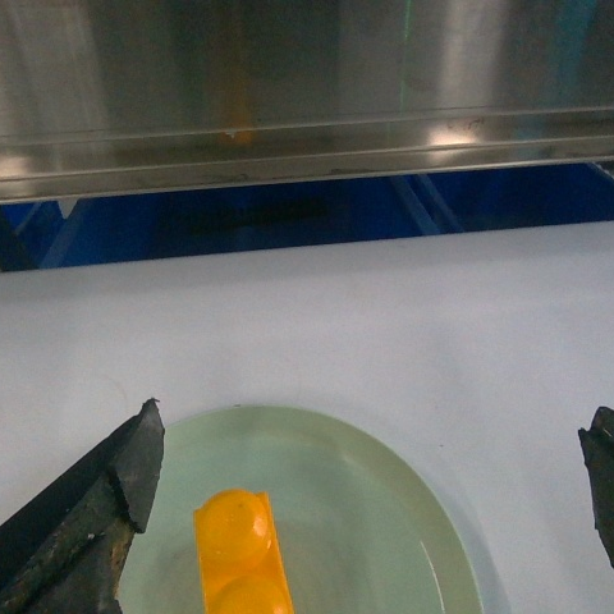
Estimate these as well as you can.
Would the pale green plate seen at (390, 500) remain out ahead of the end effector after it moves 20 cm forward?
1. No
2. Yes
1. No
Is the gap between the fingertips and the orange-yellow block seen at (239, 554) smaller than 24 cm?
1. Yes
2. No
1. Yes
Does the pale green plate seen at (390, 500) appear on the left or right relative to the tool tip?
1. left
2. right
2. right
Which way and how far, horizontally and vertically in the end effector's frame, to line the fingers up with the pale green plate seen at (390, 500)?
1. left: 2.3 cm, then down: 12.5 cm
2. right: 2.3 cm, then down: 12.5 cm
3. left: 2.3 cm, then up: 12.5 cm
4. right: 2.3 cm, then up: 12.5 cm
2. right: 2.3 cm, then down: 12.5 cm
